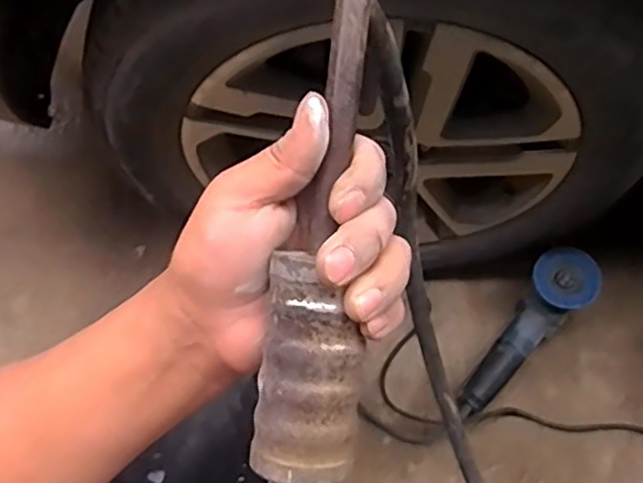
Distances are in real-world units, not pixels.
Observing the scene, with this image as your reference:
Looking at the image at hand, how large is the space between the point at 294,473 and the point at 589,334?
0.972m

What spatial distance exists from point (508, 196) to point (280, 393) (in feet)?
2.376

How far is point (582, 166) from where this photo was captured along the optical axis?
84.5cm

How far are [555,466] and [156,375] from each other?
89.6 cm

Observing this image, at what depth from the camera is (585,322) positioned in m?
1.157

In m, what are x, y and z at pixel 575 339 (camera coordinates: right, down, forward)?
(0.439, 0.169, 1.138)

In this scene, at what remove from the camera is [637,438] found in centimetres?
108.9

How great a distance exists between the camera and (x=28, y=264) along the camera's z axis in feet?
3.814

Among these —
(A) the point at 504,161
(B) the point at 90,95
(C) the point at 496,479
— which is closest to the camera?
(B) the point at 90,95

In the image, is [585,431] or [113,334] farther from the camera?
[585,431]

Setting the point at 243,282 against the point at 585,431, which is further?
the point at 585,431

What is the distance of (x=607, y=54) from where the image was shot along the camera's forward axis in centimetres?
67.4

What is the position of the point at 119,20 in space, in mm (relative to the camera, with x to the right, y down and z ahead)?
(-194, -212, 655)

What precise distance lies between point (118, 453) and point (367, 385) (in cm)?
75.8

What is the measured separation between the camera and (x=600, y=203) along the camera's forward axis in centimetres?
93.4

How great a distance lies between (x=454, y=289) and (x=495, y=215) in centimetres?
23.2

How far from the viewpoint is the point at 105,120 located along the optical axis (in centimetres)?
77.2

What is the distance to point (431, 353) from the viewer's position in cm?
85.5

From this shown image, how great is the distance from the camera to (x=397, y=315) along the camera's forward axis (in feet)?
1.019

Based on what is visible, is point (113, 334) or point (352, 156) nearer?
point (352, 156)

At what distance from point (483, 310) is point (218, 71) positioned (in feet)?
2.206

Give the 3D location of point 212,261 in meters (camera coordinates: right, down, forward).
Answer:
(-0.050, 0.009, 0.310)

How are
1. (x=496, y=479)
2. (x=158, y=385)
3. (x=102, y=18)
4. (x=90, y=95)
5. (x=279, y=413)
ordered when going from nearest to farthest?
(x=279, y=413) < (x=158, y=385) < (x=102, y=18) < (x=90, y=95) < (x=496, y=479)
